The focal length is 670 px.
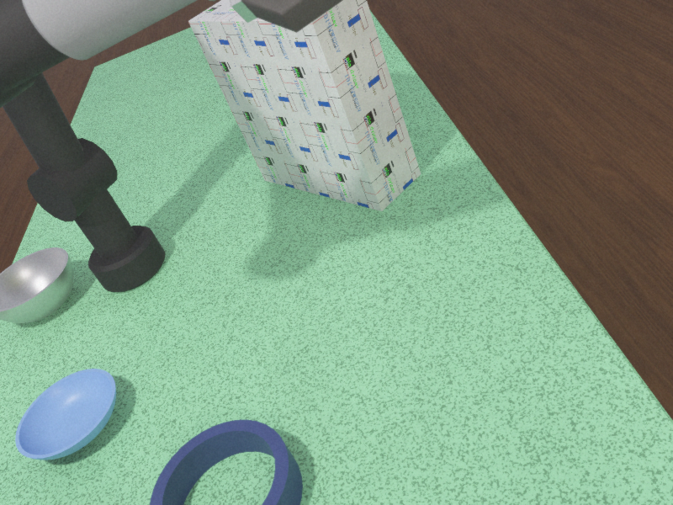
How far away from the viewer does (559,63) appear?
2.150 meters

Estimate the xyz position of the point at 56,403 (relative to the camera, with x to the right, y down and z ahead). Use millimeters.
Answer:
(-231, 124, 551)

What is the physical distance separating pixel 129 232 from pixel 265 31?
0.240 meters

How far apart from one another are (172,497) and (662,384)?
3.244ft

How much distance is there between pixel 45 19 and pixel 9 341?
1.444 ft

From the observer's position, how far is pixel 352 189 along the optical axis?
24.99 inches

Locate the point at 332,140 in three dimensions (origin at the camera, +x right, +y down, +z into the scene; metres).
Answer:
(-0.003, -0.101, 0.603)

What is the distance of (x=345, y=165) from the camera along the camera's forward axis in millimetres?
615

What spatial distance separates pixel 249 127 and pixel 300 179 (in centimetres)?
7.6

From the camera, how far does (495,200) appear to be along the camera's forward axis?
58.0 cm

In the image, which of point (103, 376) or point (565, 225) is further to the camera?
point (565, 225)

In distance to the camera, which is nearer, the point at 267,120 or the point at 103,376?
the point at 103,376

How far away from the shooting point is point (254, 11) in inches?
11.62

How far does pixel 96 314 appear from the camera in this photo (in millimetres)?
655

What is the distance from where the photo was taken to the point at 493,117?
2.032 m

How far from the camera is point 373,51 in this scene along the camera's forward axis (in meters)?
0.569

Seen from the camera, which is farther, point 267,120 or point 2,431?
point 267,120

